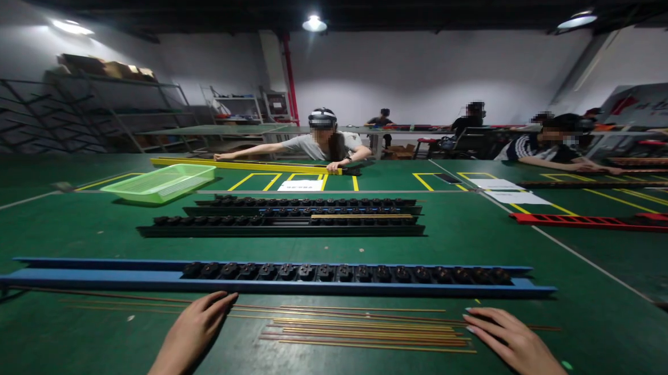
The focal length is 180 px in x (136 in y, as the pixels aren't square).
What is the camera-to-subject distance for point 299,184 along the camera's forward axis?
3.216ft

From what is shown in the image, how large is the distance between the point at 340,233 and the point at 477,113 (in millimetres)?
4291

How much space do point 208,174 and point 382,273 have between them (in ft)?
3.596

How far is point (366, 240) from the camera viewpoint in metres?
0.559

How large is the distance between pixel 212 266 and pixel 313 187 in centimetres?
59.8

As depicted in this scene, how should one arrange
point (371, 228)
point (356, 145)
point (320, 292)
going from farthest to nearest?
1. point (356, 145)
2. point (371, 228)
3. point (320, 292)

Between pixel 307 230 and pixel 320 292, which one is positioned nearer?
pixel 320 292

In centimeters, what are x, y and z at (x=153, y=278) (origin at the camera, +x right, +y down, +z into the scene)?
(-40.0, 26.8, 43.0)

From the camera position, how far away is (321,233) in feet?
1.853

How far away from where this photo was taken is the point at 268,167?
111.1cm

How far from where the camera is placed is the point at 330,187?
97.7cm

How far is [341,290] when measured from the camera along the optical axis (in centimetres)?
38.1

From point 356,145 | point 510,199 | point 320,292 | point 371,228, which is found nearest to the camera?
point 320,292

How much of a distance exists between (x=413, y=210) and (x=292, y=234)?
17.54 inches

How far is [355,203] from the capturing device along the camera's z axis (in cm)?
67.1

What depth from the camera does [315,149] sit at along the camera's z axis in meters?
1.405

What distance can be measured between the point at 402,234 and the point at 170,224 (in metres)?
0.749

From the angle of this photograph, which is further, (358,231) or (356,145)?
(356,145)

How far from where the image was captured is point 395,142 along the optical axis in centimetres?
400.0

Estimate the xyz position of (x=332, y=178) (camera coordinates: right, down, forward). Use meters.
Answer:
(-0.009, -0.072, 1.091)

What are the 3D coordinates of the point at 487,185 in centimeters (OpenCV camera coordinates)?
(86.4, -1.4, 94.9)

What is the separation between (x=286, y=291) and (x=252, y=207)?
42.4cm

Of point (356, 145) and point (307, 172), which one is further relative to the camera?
point (356, 145)
